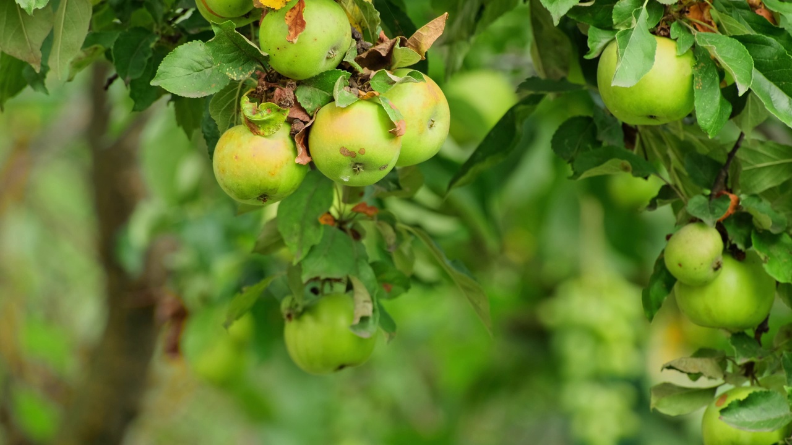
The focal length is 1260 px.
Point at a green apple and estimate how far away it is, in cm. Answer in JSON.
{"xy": [729, 296], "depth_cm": 79.1}
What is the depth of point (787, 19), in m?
0.756
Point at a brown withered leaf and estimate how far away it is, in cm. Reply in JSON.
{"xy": [302, 145], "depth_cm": 69.7}
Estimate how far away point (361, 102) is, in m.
0.679
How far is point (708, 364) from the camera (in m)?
0.807
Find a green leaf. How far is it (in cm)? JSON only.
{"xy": [457, 276], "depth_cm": 86.8}
